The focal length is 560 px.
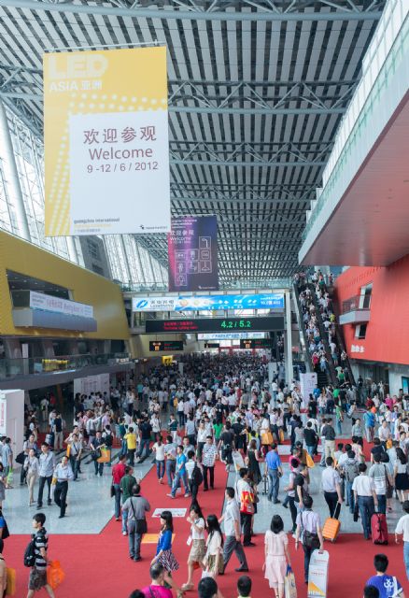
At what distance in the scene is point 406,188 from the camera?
1230 cm

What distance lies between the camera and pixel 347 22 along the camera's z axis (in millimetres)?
19922

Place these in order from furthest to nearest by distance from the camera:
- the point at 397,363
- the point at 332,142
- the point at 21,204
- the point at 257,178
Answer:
1. the point at 257,178
2. the point at 332,142
3. the point at 21,204
4. the point at 397,363

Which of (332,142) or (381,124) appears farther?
(332,142)

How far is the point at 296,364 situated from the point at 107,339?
11885mm

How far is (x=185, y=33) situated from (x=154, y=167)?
13.7 meters

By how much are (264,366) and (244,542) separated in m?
36.0

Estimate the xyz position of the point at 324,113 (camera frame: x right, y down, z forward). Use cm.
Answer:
(556, -859, 2594)

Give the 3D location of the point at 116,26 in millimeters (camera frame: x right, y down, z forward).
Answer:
(-3267, -10079, 20719)

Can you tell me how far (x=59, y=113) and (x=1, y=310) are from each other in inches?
450

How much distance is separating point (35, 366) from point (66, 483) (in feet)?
38.8

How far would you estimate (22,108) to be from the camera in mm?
27938

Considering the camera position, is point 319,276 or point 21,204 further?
point 319,276

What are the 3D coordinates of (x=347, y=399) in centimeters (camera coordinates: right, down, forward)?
(572, 400, 2231)

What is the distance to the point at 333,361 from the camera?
92.7ft

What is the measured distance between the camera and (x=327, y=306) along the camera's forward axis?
1332 inches

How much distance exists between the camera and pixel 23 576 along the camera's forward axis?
7395 millimetres

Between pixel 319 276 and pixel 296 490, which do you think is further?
pixel 319 276

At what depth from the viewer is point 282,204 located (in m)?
43.5

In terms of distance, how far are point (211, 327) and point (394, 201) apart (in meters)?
22.0

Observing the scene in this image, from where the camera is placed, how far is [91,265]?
1442 inches

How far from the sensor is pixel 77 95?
9.55m

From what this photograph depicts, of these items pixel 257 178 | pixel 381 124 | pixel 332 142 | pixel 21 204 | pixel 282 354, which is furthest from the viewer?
pixel 282 354
